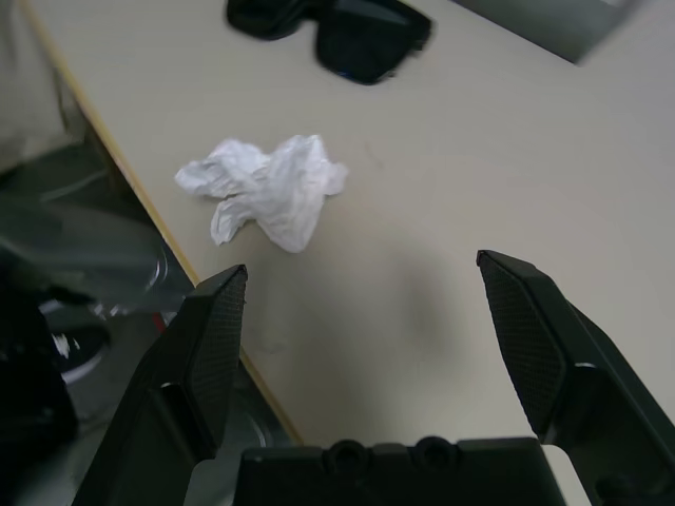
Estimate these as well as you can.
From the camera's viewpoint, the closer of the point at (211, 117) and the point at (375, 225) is the point at (375, 225).
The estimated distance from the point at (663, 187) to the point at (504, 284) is 7 inches.
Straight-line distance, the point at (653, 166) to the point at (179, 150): 10 inches.
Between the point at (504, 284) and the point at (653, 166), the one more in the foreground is the point at (504, 284).
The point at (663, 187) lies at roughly 9 inches from the camera.
